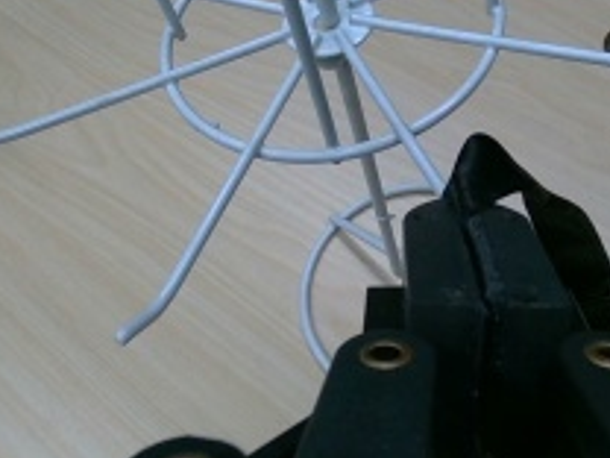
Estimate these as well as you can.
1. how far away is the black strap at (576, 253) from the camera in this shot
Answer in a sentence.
I'd say 10.6 cm.
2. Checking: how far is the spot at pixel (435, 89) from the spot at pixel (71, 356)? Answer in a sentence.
I'd say 27.8 cm.
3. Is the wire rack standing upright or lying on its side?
standing upright
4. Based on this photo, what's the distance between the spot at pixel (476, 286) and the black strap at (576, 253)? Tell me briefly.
Best guess: 3.3 cm.
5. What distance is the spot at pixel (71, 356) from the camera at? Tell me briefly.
Close to 39.2 cm.
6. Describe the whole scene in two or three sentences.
A pale metal wire rack with a central pole, a ring and several arms spreading outward stands on a light wood-grain surface. In the lower right, a black gripper with brass-coloured eyelets and a looped black strap blocks part of the rack's base.
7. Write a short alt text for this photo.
A pale wire rack with spreading arms on a wood-grain surface, with a black gripper in the foreground.
